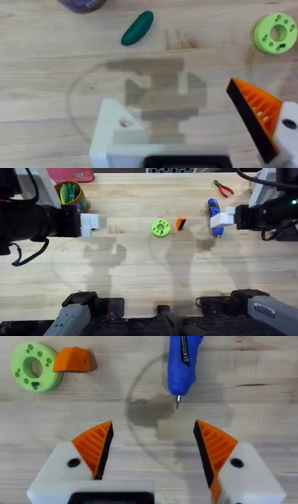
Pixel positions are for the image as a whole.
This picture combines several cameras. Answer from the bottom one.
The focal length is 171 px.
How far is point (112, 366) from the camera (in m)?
0.316
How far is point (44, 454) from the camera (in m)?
0.370
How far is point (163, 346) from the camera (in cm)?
30.2
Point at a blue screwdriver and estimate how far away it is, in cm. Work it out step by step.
Pixel: (182, 364)
Endpoints: (167, 370), (195, 372)
Span in pixels = √((195 - 167)² + (372 - 370)²) = 28 px
Actual span ≈ 4.5 cm
Distance = focal length · actual span / span in pixels = 171 · 4.5 / 28 = 27.5 cm
